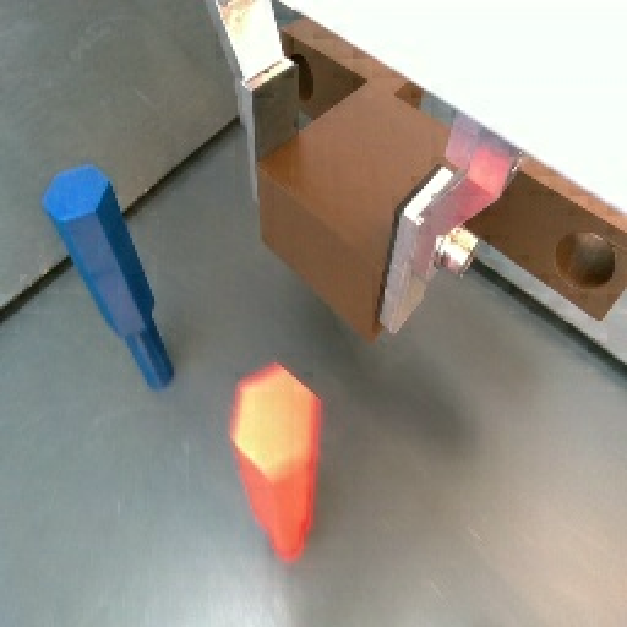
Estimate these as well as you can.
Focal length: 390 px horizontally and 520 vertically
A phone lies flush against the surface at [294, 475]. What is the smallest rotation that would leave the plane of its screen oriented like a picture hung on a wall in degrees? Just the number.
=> 0
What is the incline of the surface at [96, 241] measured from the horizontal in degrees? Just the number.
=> 90
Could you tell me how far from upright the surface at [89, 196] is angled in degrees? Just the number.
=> 89
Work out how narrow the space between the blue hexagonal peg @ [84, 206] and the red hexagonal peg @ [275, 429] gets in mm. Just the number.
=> 73
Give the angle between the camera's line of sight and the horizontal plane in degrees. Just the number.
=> 54
